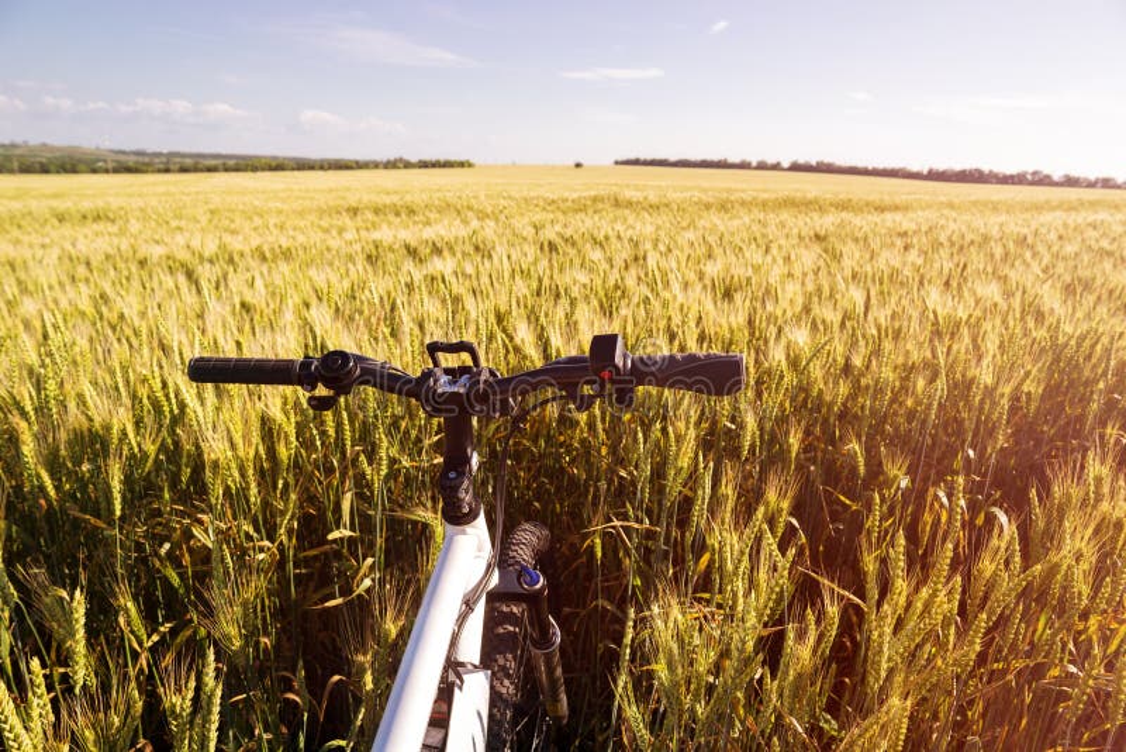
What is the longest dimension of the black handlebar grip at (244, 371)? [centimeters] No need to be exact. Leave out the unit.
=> 14
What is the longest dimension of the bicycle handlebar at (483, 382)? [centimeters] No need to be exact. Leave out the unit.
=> 62
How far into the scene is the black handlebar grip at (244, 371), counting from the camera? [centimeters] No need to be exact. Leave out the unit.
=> 88
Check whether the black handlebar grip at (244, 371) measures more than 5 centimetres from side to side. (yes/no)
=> No
